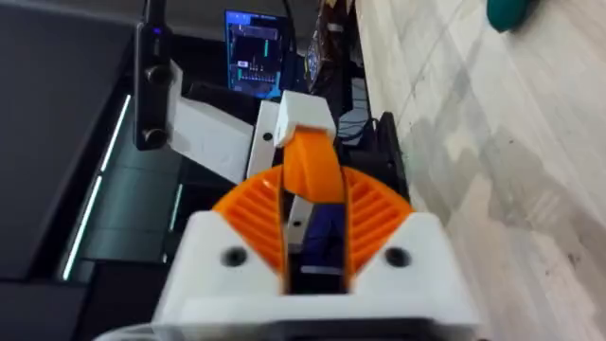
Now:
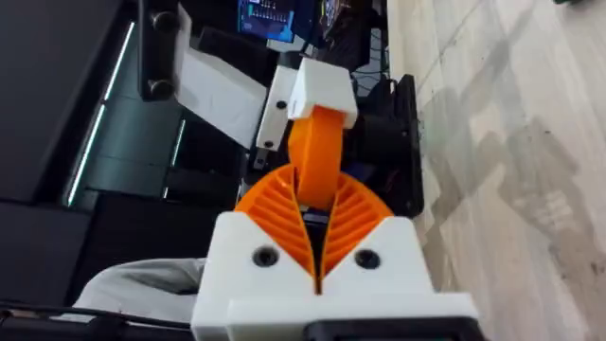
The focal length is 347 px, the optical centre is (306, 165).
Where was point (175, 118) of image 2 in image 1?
[172, 184]
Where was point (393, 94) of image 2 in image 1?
[376, 130]
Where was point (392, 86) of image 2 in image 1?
[374, 124]
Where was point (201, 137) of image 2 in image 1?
[198, 199]
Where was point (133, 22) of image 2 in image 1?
[129, 94]
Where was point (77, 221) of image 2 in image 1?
[72, 294]
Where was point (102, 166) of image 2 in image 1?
[99, 237]
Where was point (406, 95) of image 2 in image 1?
[387, 129]
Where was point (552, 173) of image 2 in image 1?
[521, 177]
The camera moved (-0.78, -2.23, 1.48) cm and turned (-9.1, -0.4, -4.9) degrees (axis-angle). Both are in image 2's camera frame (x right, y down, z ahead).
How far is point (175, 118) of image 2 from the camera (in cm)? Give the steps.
Same point in image 1: (172, 184)
Lens distortion: small
With the camera's turn undone = (172, 184) rotated by (9.1, 0.4, 4.9) degrees = (175, 117)
Parallax in y = 117 - 118 = -1 px, too small to triangulate
Depth by eye ~ 396.6 cm
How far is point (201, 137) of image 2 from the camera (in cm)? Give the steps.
Same point in image 1: (198, 199)
Lens distortion: small
With the camera's turn undone = (198, 199) rotated by (9.1, 0.4, 4.9) degrees = (201, 135)
Parallax in y = 135 - 137 = -2 px, too small to triangulate
Depth by eye ~ 401.0 cm
